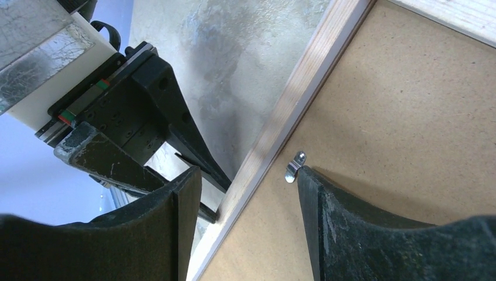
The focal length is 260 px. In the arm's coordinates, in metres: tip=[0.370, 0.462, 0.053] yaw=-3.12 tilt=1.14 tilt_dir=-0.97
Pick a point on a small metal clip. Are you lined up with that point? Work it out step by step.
Small metal clip: pixel (288, 177)
Spot straight below the gripper: (282, 167)
Gap right in the image ≈ 0.007 m
Gap up in the image ≈ -0.005 m
Image right, in the arm's axes = (cos(yaw), sin(yaw)) = (cos(-3.12), sin(-3.12)) = (-1.000, -0.022)
Image up, in the arm's axes = (-sin(yaw), cos(yaw)) = (0.022, -1.000)
Move = gap right × image right + gap up × image up = 0.007 × (-1.000, -0.022) + (-0.005) × (0.022, -1.000) = (-0.007, 0.005) m
Target = tip + move = (0.370, 0.462) + (-0.007, 0.005) = (0.363, 0.467) m
Length of the move = √((-0.007)² + 0.005²) = 0.009 m
Lined up (within 0.02 m)? 0.009 < 0.02, so yes
